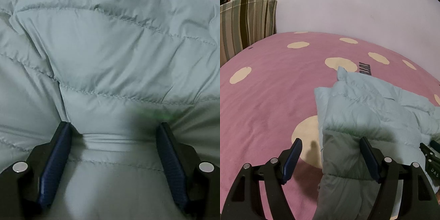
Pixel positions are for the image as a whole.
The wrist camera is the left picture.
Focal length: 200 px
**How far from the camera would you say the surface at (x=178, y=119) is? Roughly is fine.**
About 5 in.

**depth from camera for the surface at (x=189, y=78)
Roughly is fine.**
About 5 in.

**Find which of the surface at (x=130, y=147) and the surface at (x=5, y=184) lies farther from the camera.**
The surface at (x=130, y=147).

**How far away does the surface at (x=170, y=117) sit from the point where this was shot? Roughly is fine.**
About 5 in.

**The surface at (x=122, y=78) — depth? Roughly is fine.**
About 4 in.

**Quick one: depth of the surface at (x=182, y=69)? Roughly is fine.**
About 5 in.

